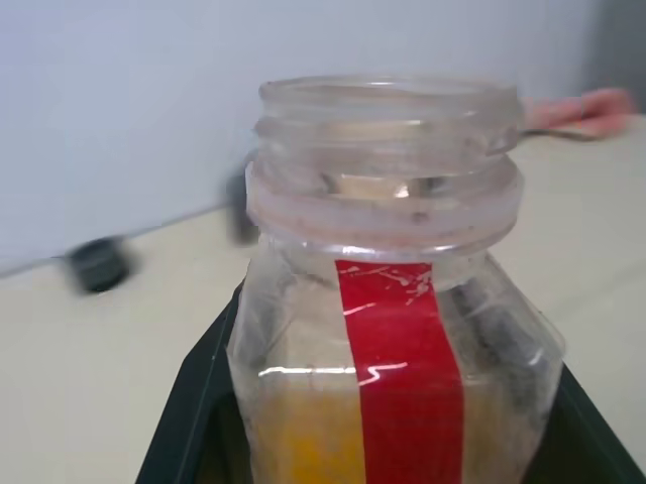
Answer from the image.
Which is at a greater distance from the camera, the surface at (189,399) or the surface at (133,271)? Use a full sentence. Between the surface at (189,399) and the surface at (133,271), the more distant from the lens is the surface at (133,271).
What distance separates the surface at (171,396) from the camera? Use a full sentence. The distance between the lens and the surface at (171,396) is 2.5 inches.
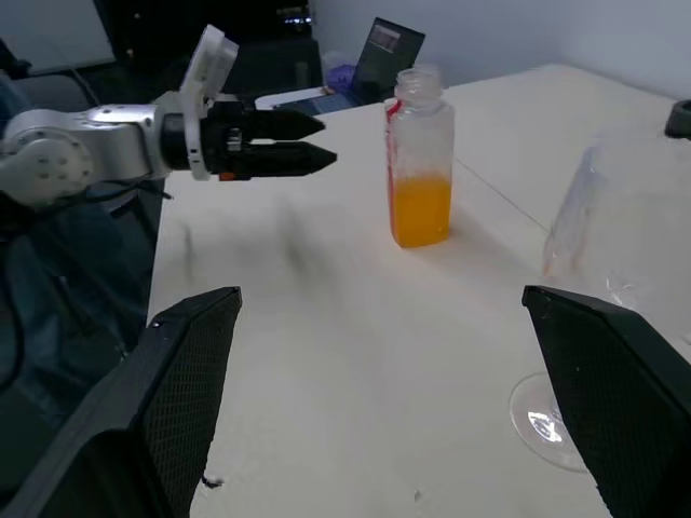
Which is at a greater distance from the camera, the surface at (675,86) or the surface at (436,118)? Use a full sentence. Between the surface at (675,86) and the surface at (436,118), the more distant from the lens is the surface at (675,86).
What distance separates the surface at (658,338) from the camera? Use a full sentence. The distance between the lens and the surface at (658,338) is 2.7 inches.
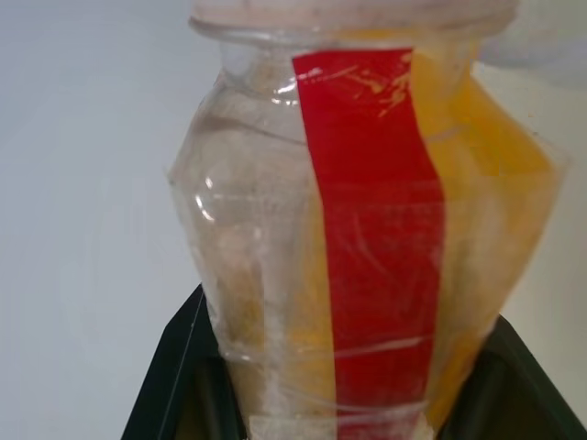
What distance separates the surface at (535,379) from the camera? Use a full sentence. The distance between the lens and the surface at (535,379) is 2.5 inches.
